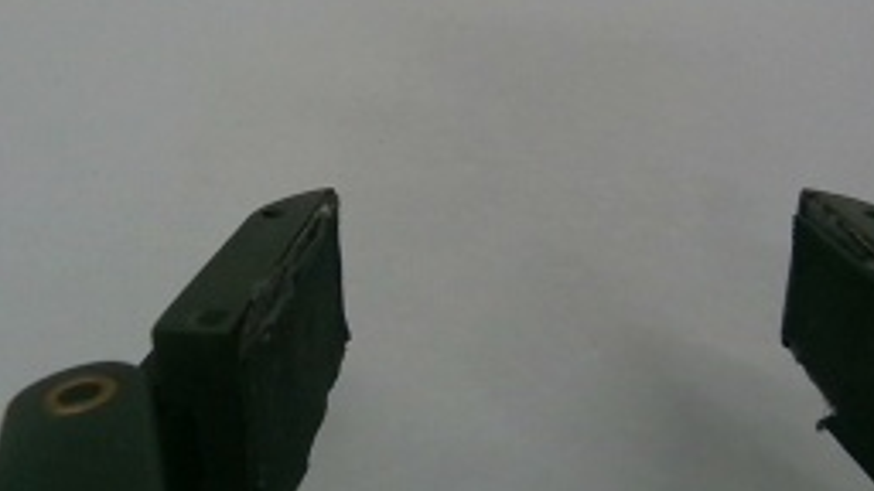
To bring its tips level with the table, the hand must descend 0.028 meters.
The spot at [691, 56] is 0.000 meters above the table.
